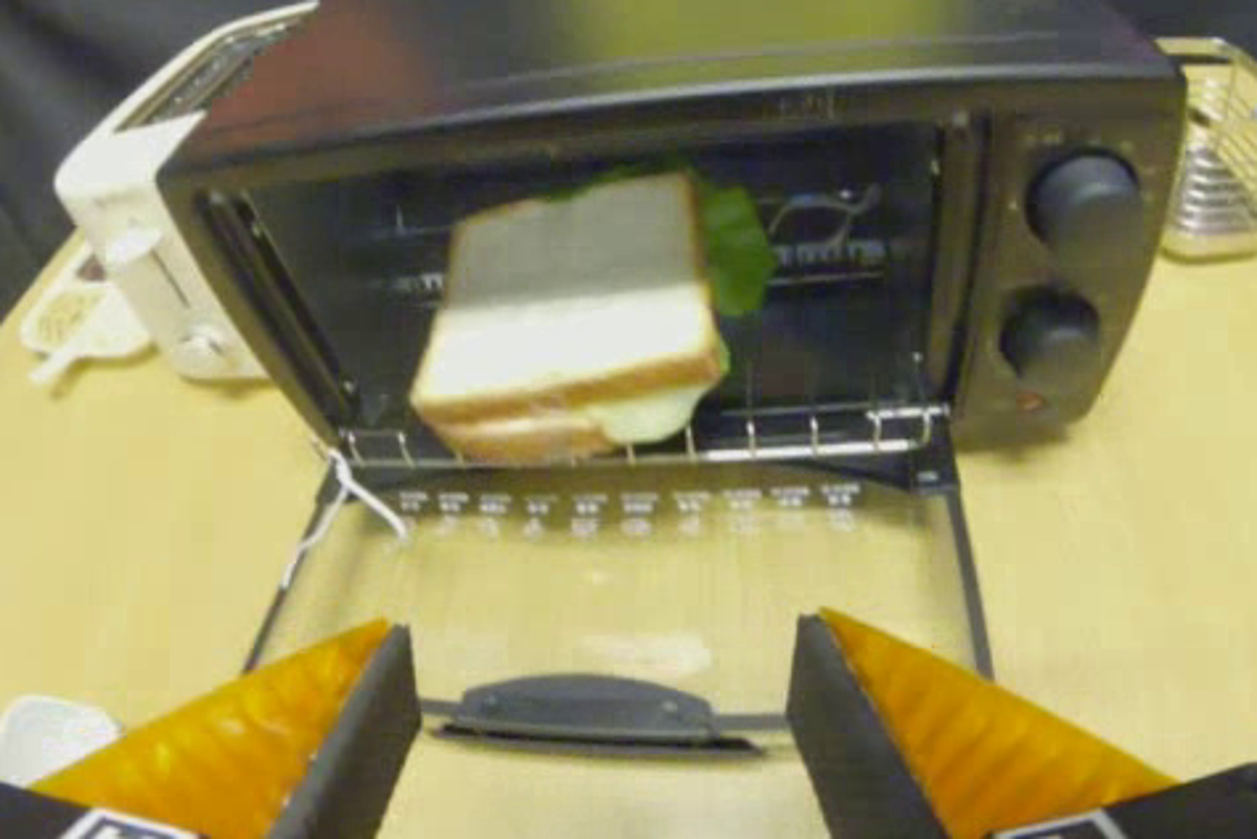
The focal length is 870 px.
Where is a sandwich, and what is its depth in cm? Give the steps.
Location: (572, 332)
Endpoints: (424, 348), (716, 299)
Apparent size = sqrt((716 - 424)**2 + (348 - 299)**2) = 296 px
True size ~ 10.5 cm
Depth = focal length * true size / apparent size = 870 * 10.5 / 296 = 30.9 cm
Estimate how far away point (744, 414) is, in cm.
33.6
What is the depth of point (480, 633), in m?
0.312
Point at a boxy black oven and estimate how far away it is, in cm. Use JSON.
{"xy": [726, 128], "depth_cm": 23.6}
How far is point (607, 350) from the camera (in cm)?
28.4
